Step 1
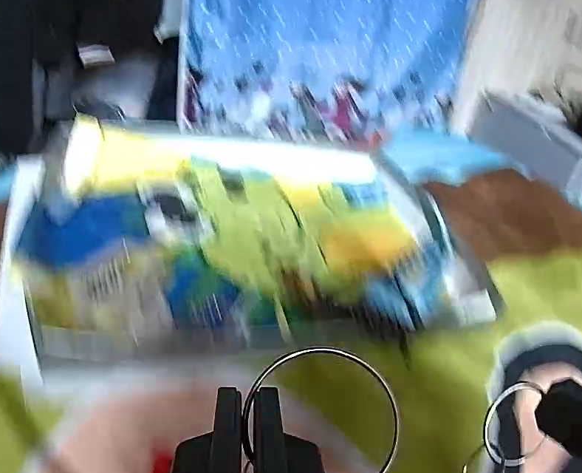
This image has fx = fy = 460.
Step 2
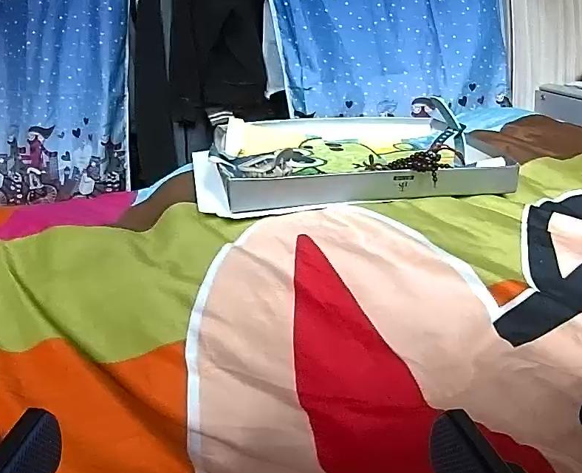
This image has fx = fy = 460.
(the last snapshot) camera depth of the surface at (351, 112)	1181 mm.
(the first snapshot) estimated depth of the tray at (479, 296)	330 mm.
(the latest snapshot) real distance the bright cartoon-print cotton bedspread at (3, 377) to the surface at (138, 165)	969 mm.
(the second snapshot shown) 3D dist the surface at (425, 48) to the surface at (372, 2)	184 mm.
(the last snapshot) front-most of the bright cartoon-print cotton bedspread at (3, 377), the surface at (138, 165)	The bright cartoon-print cotton bedspread at (3, 377).
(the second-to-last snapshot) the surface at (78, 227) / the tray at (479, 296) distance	312 mm.
